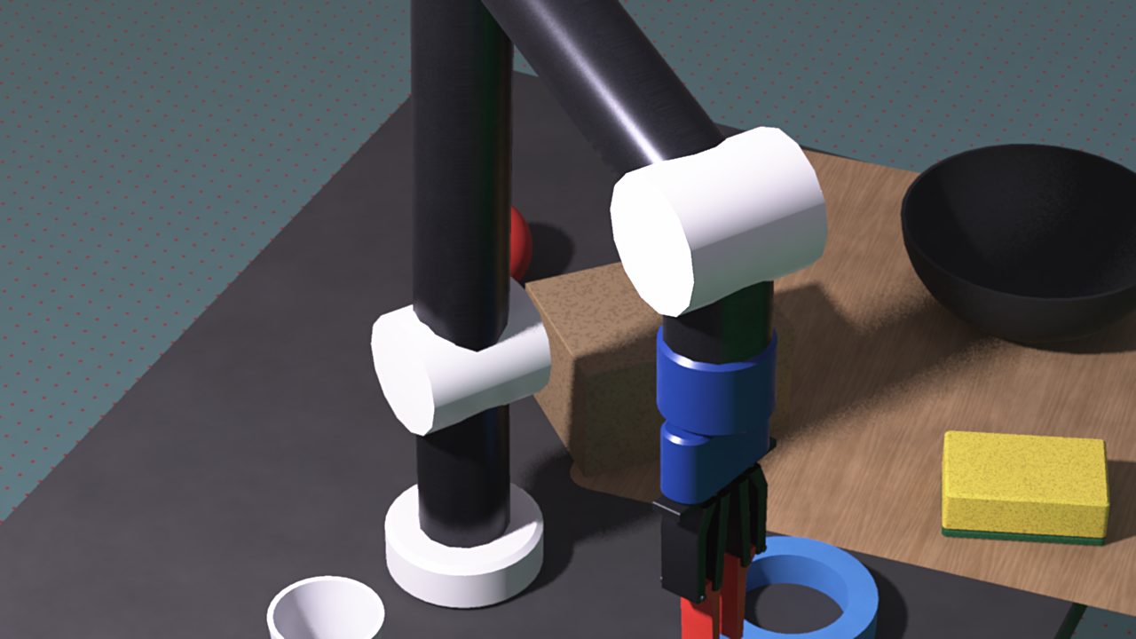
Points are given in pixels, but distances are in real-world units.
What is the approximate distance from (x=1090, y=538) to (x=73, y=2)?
247.6 cm

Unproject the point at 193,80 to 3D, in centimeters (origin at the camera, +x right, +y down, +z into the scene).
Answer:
(-47.4, -30.3, 421.7)

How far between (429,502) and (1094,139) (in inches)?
85.50

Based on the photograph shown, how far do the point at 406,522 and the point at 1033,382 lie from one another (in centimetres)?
47.1

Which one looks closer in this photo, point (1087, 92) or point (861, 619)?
point (861, 619)

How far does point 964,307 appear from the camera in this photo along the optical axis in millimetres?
2302

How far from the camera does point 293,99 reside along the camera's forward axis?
13.719 feet

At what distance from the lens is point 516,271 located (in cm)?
236.3

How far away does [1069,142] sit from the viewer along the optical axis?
411.2cm

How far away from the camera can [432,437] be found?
206.9 centimetres

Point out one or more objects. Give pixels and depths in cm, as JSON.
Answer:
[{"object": "bowl", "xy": [1026, 240], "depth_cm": 242.9}]

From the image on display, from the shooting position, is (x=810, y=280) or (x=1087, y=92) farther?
(x=1087, y=92)

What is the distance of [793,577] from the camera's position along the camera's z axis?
2138 millimetres

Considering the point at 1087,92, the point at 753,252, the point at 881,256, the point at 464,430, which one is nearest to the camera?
the point at 753,252

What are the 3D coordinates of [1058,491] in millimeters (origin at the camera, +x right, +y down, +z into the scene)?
(318, 111, 2160)

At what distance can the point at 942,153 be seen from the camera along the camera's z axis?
13.417ft

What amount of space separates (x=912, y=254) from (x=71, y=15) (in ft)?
7.325

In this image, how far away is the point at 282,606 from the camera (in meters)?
2.000
